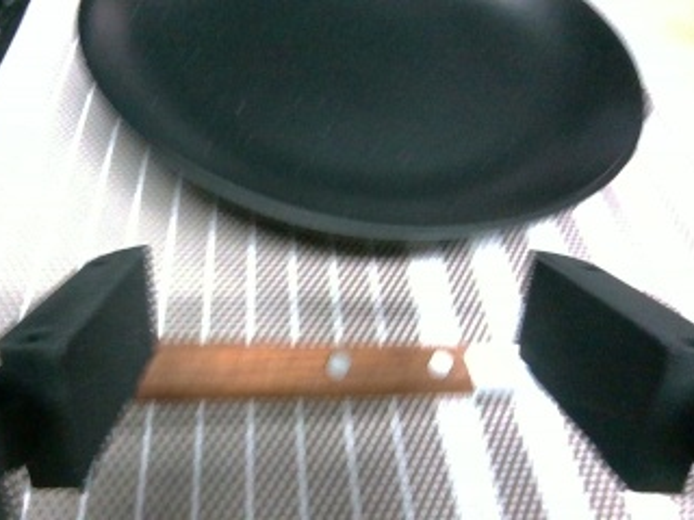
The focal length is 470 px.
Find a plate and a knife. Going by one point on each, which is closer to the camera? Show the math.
Plate: at (354, 109), depth ~ 18.3 cm
Knife: at (311, 371), depth ~ 11.8 cm
Comparison: 11.8 < 18.3
Closer: knife
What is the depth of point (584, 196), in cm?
13.9
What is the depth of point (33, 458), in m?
0.064
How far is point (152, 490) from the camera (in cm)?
11.1
